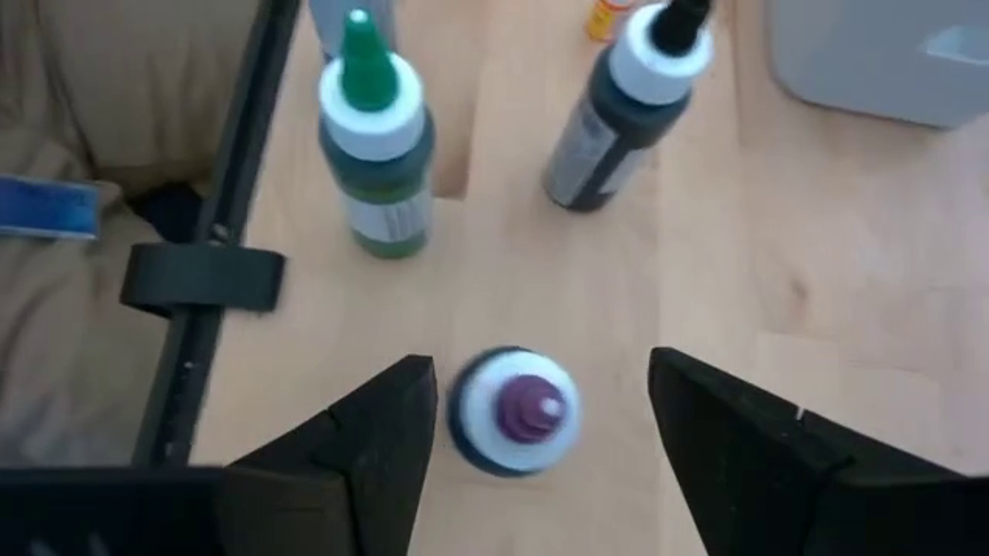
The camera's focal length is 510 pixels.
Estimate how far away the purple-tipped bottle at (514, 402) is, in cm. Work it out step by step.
Physical size ≈ 3.0 cm
Endpoints: (514, 348), (514, 476)
Size in the image = 476 − 348 = 128 px
Distance from the camera = focal length × physical size / size in the image = 510 × 3.0 / 128 = 12.0 cm
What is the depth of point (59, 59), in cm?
45.0
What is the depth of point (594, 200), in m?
0.220
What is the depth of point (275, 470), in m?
0.058
